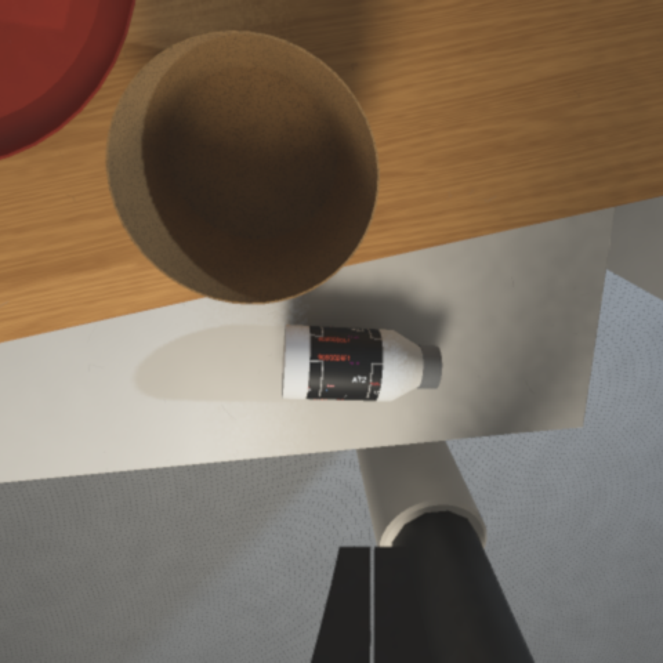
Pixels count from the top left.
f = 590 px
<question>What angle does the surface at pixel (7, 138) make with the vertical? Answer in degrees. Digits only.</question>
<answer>55</answer>
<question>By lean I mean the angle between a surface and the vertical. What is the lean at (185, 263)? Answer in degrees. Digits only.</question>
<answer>5</answer>
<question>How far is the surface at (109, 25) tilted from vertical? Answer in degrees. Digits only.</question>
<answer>59</answer>
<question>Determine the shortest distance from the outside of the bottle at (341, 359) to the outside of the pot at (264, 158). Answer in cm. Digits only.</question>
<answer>4.8</answer>
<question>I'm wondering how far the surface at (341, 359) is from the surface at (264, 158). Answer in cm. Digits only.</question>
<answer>13.2</answer>
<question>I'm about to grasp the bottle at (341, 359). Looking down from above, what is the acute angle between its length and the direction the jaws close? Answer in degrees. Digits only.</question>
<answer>6</answer>
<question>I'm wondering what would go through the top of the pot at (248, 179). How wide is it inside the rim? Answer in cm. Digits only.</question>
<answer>12.2</answer>
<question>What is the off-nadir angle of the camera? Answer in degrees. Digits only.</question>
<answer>23</answer>
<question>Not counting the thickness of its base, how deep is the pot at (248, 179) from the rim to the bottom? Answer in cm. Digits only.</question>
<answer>9.2</answer>
